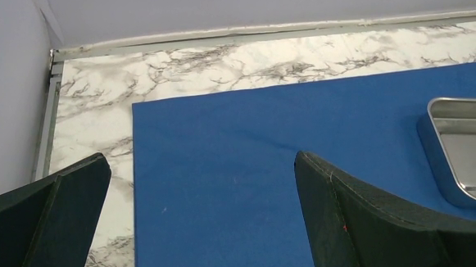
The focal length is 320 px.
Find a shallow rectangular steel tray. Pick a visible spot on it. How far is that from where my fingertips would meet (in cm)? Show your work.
Where the fingertips would meet: at (201, 159), depth ≈ 14.9 cm
Shallow rectangular steel tray: at (447, 127), depth ≈ 49.5 cm
Forward = object depth − fingertip depth = 49.5 − 14.9 = 34.6 cm
Right of the fingertips ≈ 36.7 cm
Down from the fingertips ≈ -0.7 cm
Distance = √(forward² + right² + down²) = √(34.6² + 36.7² + (-0.7)²) = 50.4 cm
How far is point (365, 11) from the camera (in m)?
0.63
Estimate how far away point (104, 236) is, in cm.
40.3
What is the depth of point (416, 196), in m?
0.43
